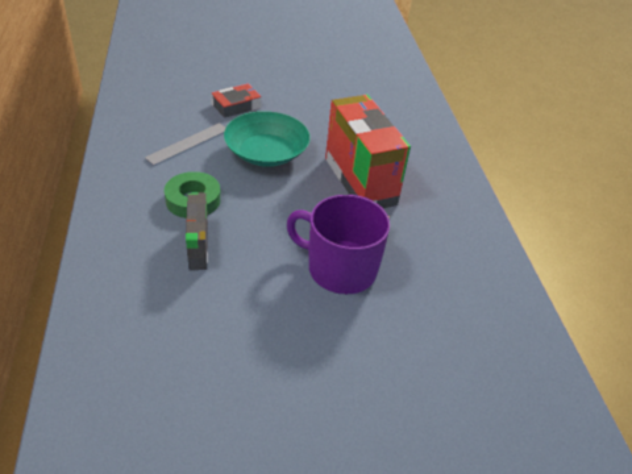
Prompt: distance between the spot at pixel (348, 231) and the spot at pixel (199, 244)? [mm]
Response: Roughly 170 mm.

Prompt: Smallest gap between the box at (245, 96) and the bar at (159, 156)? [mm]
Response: Roughly 19 mm.

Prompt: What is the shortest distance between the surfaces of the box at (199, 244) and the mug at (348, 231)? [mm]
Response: Roughly 87 mm.

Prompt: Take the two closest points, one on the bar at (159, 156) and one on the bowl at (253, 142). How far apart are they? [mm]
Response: Roughly 29 mm.

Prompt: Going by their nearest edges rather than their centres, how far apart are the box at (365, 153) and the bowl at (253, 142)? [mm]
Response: Roughly 22 mm.

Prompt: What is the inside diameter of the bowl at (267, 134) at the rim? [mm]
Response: Roughly 112 mm.

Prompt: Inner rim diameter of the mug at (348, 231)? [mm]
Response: Roughly 79 mm.

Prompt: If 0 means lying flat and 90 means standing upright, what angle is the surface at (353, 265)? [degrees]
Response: Roughly 89°.

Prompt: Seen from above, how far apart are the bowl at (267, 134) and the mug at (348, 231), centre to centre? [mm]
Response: Roughly 226 mm.

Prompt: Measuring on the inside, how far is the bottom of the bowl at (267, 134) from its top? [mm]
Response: Roughly 24 mm.

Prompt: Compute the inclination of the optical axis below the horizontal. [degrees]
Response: Roughly 44°.

